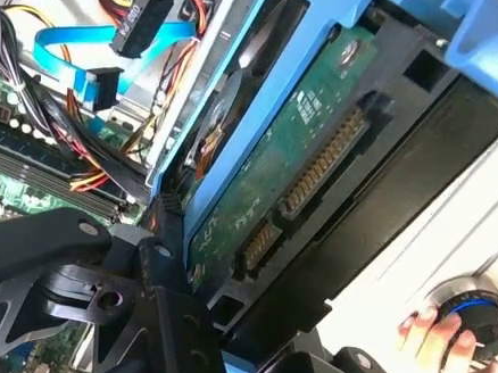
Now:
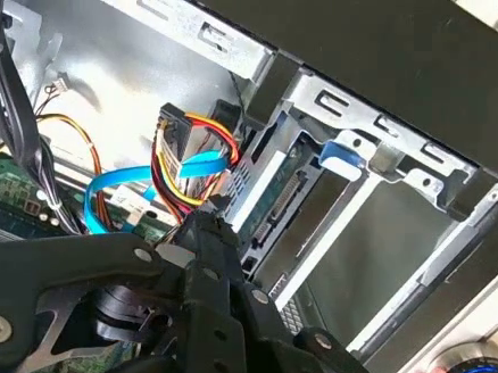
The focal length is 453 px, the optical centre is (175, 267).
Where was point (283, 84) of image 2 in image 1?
out of view
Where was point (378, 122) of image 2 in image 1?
out of view
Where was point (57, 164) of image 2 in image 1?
[28, 69]
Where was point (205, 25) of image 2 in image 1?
out of view
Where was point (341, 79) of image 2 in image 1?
out of view
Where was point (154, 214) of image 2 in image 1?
[130, 126]
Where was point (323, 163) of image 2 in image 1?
out of view
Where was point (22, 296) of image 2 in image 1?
on the gripper
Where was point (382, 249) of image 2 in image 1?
hidden
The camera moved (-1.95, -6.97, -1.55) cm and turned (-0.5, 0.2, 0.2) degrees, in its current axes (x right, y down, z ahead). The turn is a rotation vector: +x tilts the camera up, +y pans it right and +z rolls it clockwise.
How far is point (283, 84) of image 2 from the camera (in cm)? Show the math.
Match in image 1: out of view, so can't triangulate
Depth by eye: about 15.7 cm
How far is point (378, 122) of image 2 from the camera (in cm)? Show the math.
Match in image 1: out of view, so can't triangulate
Depth by eye: about 16.3 cm
